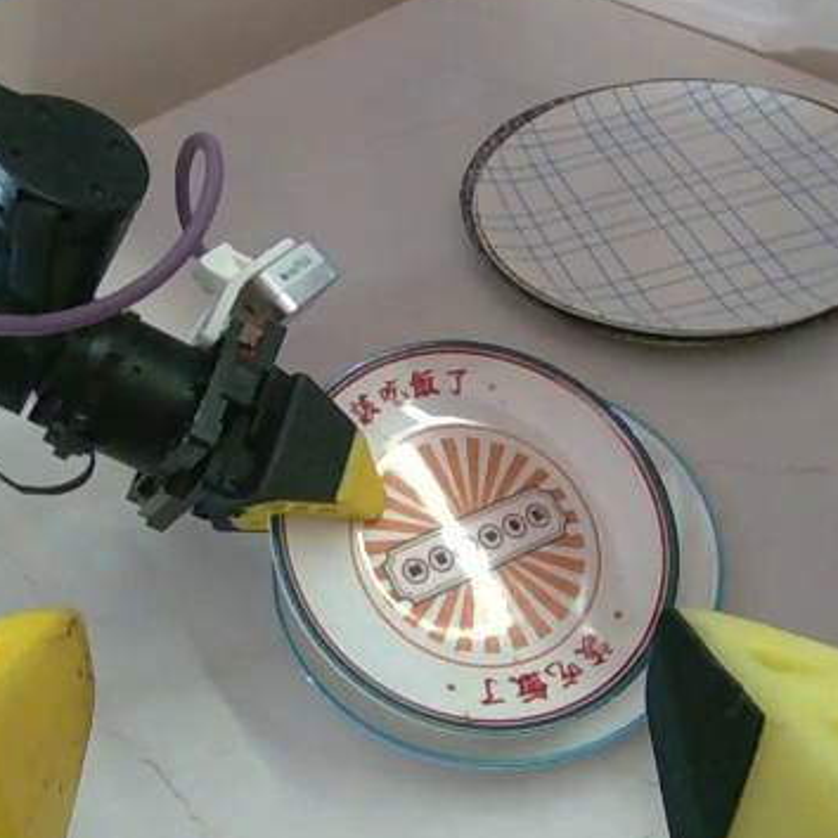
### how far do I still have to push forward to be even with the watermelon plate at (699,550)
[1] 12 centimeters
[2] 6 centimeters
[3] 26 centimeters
3

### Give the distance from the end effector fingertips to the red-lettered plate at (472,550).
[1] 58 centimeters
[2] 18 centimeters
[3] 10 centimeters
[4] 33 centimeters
4

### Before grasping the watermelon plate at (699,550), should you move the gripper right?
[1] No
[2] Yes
2

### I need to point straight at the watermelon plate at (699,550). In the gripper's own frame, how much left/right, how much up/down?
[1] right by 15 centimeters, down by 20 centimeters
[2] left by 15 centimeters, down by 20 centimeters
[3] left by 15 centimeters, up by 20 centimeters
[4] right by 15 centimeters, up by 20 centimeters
1

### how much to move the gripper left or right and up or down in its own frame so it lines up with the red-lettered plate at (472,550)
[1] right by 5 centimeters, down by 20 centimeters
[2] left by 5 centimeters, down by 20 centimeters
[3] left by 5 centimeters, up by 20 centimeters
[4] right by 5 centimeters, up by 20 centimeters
1

